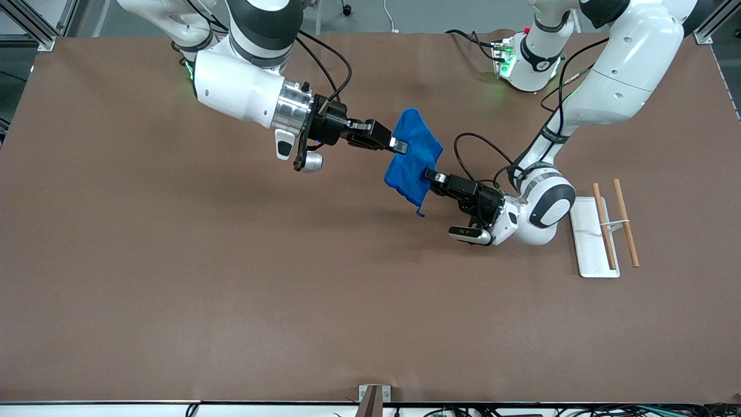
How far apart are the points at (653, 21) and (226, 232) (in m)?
1.099
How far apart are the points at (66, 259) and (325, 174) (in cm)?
79.8
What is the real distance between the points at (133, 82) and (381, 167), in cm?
93.1
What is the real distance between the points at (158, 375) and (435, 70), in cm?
125.7
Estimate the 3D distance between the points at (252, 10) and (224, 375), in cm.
88.7
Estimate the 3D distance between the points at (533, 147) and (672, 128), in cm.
71.5
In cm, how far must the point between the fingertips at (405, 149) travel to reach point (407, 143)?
1.2
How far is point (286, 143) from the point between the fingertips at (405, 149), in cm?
21.3
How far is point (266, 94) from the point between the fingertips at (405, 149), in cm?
26.1
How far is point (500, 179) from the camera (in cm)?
117.2
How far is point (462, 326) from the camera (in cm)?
102.4
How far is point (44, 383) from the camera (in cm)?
98.9
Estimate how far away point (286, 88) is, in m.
0.582
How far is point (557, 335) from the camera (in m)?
1.008
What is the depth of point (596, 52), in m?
1.340
